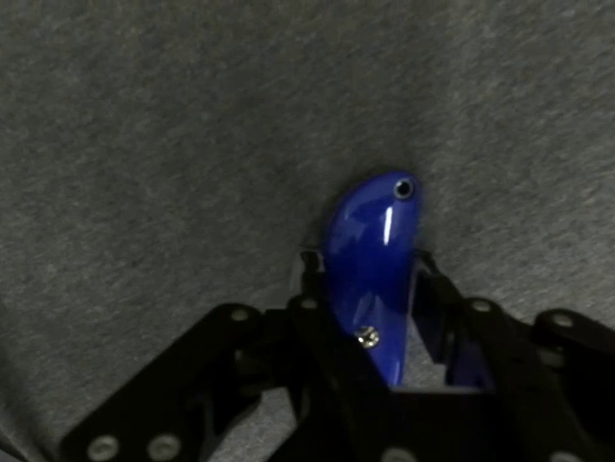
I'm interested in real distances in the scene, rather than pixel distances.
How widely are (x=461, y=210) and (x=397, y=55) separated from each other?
0.184ft

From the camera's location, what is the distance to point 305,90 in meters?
0.153

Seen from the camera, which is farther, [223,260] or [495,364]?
[223,260]

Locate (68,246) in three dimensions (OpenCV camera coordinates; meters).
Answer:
(-0.085, 0.005, 0.163)

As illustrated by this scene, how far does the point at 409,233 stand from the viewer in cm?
15.7

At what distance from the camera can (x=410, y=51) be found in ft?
0.494

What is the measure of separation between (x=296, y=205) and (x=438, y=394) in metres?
0.085

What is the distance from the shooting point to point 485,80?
0.502ft

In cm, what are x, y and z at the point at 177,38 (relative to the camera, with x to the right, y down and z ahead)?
(-4.1, -6.0, 14.6)

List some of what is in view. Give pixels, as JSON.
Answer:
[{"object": "screw", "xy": [368, 337]}]

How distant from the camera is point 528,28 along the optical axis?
14.9cm

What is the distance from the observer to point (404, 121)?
15.6 centimetres

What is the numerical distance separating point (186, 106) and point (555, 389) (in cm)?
12.7

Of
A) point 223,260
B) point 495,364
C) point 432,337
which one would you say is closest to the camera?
point 495,364

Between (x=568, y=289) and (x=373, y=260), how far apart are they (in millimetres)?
76

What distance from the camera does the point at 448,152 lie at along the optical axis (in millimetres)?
159

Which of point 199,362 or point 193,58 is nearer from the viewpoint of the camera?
point 199,362

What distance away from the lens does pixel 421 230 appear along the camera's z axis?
0.166 metres
